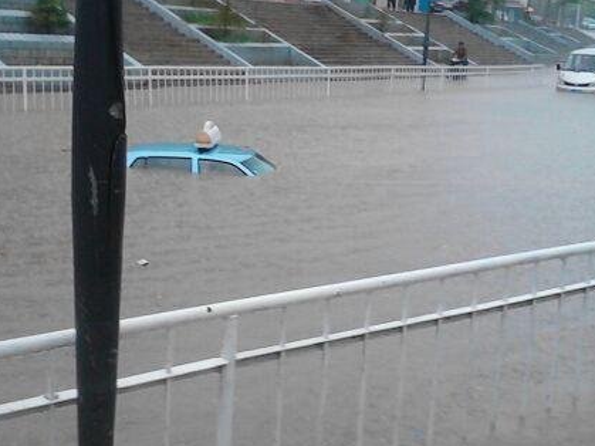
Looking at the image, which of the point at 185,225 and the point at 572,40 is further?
the point at 572,40

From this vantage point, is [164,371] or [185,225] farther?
[185,225]

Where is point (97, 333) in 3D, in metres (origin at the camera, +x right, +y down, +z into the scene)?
(-0.58, 0.32, 2.78)

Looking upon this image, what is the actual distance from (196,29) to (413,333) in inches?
959

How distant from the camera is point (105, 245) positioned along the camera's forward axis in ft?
8.77

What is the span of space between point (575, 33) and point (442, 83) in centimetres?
4466

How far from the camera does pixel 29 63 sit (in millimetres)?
21554

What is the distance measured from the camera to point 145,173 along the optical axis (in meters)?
11.3

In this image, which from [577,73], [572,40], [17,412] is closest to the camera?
[17,412]

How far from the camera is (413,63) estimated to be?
36.1 meters

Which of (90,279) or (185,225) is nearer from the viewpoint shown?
(90,279)

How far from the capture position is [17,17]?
2349cm

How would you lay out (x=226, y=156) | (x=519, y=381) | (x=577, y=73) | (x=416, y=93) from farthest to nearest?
(x=577, y=73) > (x=416, y=93) > (x=226, y=156) > (x=519, y=381)

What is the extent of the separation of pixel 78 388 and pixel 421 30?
41664mm

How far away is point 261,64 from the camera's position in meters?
28.8

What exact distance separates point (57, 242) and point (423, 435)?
14.8ft

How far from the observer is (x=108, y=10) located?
257cm

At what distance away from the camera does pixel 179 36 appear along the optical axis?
2792cm

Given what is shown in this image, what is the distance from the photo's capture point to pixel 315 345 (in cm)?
403

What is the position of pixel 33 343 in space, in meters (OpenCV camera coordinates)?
(-0.87, 0.40, 3.18)

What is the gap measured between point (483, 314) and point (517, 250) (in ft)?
15.9

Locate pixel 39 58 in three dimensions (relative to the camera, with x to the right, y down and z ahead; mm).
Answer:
(-5896, -3741, 21837)

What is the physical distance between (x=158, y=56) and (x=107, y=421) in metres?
23.2
